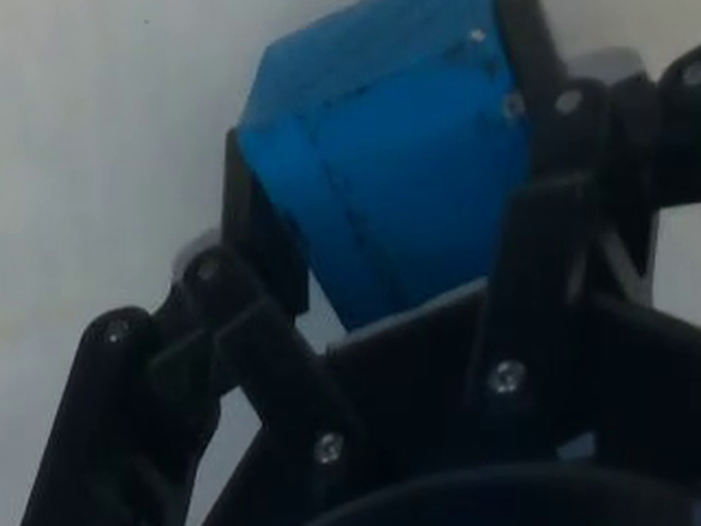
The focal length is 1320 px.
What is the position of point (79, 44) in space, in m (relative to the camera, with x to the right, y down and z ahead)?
(-0.068, -0.055, 0.329)

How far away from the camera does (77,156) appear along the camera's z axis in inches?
13.62

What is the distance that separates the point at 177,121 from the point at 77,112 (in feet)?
0.09

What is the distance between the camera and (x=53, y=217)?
0.36 meters

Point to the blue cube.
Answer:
(391, 162)

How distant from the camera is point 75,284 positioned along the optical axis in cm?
36.8

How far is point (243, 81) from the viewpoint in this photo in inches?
12.99

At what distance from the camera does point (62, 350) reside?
14.97 inches

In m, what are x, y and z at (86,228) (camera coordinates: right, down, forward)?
(-0.072, -0.010, 0.358)

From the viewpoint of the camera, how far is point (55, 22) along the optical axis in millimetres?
326

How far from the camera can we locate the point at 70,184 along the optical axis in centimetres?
35.1

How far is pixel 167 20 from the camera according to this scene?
0.32 meters
